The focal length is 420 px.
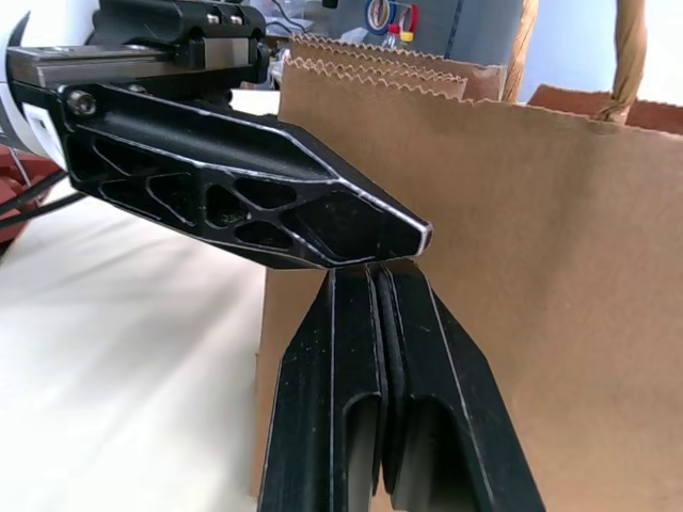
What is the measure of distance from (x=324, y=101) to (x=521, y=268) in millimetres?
60

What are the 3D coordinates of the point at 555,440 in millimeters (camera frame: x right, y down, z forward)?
(63, 53, 118)

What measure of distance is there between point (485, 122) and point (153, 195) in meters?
0.07

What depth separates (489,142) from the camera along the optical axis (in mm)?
89

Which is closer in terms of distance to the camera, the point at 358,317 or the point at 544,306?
the point at 358,317

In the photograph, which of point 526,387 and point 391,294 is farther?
point 526,387

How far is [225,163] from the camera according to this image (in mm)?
85

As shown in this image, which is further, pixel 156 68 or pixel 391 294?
pixel 156 68

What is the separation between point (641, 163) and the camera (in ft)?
0.27

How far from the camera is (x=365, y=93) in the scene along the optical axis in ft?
0.30

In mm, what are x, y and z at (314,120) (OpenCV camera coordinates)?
(-5, -30, 93)

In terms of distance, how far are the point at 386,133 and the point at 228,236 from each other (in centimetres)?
4.1

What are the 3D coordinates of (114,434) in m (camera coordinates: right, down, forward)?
(-0.100, 0.081, 0.188)

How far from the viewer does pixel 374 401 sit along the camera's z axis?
57 mm

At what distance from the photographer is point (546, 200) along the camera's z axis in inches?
3.59

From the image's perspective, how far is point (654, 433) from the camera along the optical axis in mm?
113

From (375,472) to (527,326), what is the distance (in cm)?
6.3

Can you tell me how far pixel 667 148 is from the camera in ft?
0.26

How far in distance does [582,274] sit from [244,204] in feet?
0.26

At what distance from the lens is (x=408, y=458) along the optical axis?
2.38 inches
